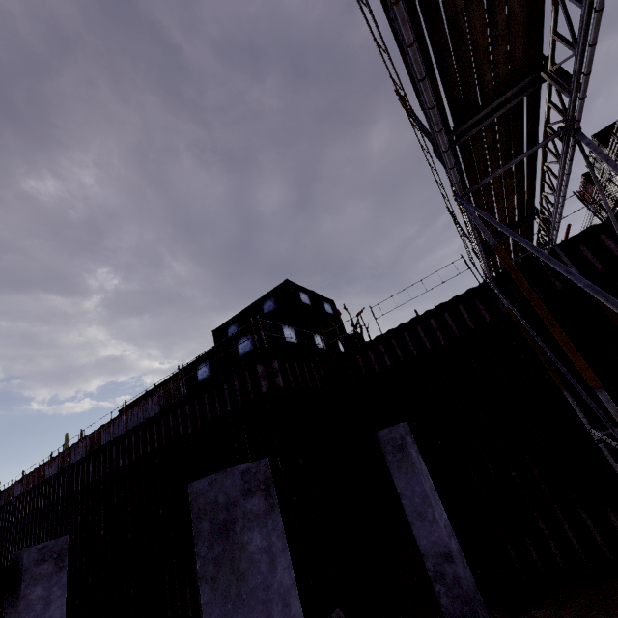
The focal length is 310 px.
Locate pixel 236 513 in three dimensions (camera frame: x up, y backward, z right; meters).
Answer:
(-1.88, -2.84, -0.67)

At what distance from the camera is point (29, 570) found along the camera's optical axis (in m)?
5.00

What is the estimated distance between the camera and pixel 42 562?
16.9ft

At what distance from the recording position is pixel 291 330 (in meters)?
13.9

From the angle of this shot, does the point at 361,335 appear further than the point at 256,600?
Yes

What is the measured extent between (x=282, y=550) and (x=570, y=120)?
610 cm

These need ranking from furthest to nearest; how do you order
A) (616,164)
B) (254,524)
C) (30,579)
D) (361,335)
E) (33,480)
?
(33,480) > (361,335) > (30,579) > (616,164) > (254,524)

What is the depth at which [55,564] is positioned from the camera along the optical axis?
17.3 feet

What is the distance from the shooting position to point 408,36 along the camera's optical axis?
8.07ft

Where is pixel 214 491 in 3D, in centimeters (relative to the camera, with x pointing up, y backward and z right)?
(-177, -300, -91)

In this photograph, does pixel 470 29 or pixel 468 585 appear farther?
pixel 468 585

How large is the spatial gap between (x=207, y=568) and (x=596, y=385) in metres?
4.43

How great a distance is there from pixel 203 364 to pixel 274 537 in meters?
12.5

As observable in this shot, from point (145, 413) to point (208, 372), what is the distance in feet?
17.1

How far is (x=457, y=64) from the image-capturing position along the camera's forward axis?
352 centimetres

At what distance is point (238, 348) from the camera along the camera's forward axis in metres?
13.5

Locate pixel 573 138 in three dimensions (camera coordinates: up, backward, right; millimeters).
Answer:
(2284, -4141, 3539)

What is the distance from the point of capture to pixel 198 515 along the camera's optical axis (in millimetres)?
3055

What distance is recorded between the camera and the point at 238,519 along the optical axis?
2820 millimetres

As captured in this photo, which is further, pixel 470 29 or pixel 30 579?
pixel 30 579

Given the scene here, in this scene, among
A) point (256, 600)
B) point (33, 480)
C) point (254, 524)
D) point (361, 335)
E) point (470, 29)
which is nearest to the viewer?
point (256, 600)

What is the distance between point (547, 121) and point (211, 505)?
665cm

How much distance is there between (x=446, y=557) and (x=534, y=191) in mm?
7427
